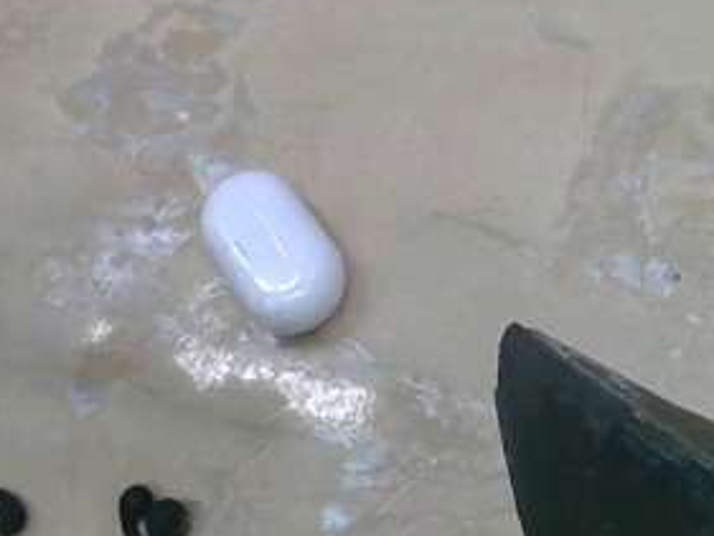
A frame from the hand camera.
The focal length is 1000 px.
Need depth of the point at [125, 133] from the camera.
417 millimeters
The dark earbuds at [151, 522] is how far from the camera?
343 millimeters
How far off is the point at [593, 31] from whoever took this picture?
377 millimeters
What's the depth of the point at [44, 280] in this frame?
401 millimeters
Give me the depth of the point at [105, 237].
401 millimeters
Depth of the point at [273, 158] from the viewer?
394 millimeters
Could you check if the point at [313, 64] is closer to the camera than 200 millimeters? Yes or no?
no
